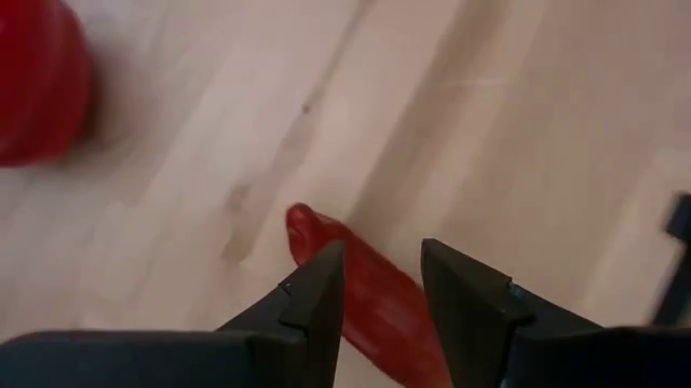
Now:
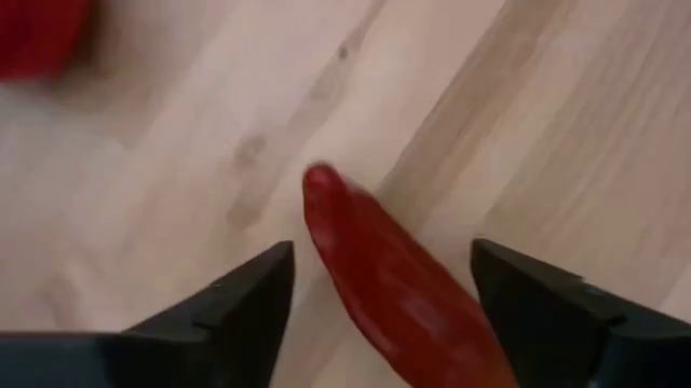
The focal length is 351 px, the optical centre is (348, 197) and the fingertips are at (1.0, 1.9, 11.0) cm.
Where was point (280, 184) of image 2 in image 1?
[265, 225]
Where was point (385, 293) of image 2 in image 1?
[361, 304]
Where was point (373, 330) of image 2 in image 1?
[356, 335]
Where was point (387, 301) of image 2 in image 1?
[363, 310]
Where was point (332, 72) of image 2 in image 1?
[299, 125]
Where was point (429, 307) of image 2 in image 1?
[398, 309]
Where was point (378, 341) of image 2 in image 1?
[360, 343]
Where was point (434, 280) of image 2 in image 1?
[401, 287]
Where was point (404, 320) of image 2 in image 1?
[378, 323]
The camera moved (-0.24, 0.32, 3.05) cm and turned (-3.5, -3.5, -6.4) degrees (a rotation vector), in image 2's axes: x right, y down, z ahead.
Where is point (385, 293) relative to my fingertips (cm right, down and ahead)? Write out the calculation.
In image 1: (361, 304)
Lens distortion: small, but the point shifts too little to triangulate reliably
Estimated depth ≈ 12.3 cm
Right of the camera = (x − centre x) × depth / focal length = (385 − 348) × 12.3 / 351 = 1.3 cm
Down from the camera = (y − centre y) × depth / focal length = (293 − 197) × 12.3 / 351 = 3.4 cm
From the fingertips = (right, down, depth) − fingertips = (1.3, 3.4, 12.3) − (1.0, 1.9, 11.0) = (0.3, 1.5, 1.3) cm
Is that point where the fingertips would close? no
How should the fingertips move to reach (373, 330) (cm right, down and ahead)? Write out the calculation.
In image 1: (356, 335)
Lens distortion: small
With the camera's turn undone = (356, 335) rotated by (3.5, 3.5, 6.4) degrees = (363, 312)
Parallax in y = 312 − 330 = -18 px
Pixels from centre = 312 − 197 = 115 px
Depth = (focal length × move down − pixels from centre × move ahead) / parallax = (351 × 0.32 − 115 × 3.05) / (-18) = (112.32 − 350.75) / (-18) = -238.43 / (-18) = 13.2 cm
Right of the camera = (x − centre x) × depth / focal length = (373 − 348) × 13.2 / 351 = 0.9 cm
Down from the camera = (y − centre y) × depth / focal length = (330 − 197) × 13.2 / 351 = 5.0 cm
From the fingertips = (right, down, depth) − fingertips = (0.9, 5.0, 13.2) − (1.0, 1.9, 11.0) = (-0.1, 3.1, 2.2) cm
Is that point where the fingertips would close? no
